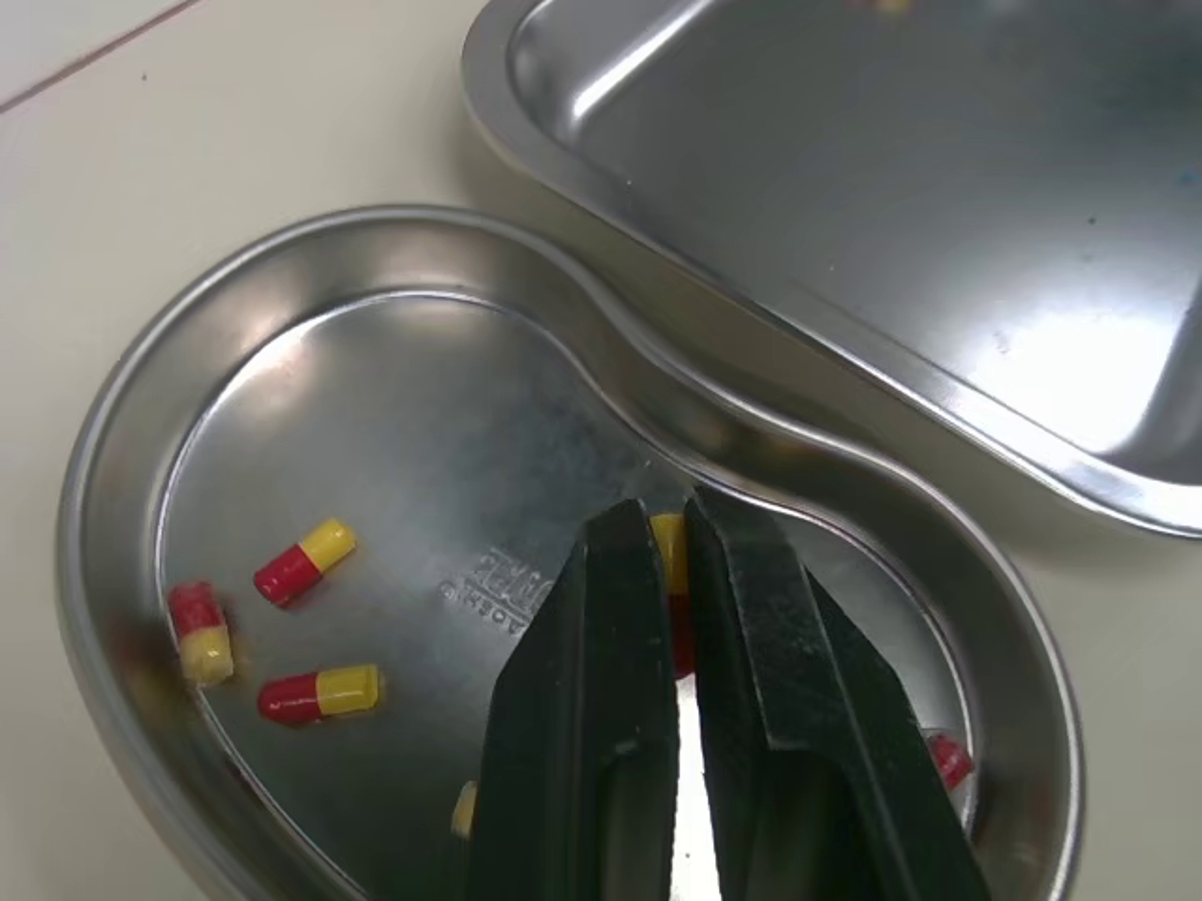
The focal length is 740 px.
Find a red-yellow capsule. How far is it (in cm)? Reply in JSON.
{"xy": [207, 657], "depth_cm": 12.5}
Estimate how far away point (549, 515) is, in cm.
14.6
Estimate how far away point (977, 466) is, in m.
0.138
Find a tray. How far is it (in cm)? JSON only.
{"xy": [419, 376], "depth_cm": 15.6}
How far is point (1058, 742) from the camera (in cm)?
11.3
